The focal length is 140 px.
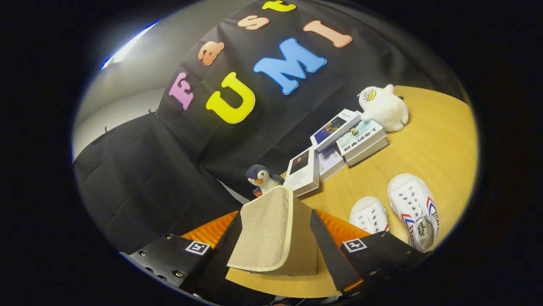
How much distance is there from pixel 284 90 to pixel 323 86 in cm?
23.8

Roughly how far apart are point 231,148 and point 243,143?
11.8cm

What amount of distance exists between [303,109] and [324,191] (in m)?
0.57

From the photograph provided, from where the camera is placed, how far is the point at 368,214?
0.22 metres

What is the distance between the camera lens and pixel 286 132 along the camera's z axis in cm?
88.6

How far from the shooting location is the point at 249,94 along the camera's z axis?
77.8 cm

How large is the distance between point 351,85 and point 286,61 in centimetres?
40.9

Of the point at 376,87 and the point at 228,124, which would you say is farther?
the point at 228,124

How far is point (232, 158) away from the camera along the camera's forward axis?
106.4cm

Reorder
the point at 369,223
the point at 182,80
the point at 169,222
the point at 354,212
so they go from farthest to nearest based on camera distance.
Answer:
the point at 182,80
the point at 169,222
the point at 354,212
the point at 369,223

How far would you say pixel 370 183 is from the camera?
1.073 ft

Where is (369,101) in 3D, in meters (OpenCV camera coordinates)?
(0.332, -0.229, 0.368)

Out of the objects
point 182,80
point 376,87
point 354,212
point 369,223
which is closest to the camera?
point 369,223

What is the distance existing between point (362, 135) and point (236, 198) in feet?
3.76

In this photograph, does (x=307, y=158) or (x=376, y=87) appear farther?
(x=307, y=158)

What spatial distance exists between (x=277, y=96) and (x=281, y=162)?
1.734ft

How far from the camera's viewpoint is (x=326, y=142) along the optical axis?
53.1 cm

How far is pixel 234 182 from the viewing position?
120.1 centimetres

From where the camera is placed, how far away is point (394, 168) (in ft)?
0.92

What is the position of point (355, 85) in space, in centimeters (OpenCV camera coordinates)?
(48.0, -50.1, 61.8)

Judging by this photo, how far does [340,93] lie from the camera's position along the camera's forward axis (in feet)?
2.22

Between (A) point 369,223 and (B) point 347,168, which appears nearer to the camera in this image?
(A) point 369,223

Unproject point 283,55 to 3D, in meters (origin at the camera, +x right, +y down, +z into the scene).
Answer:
(0.046, -0.687, 0.599)
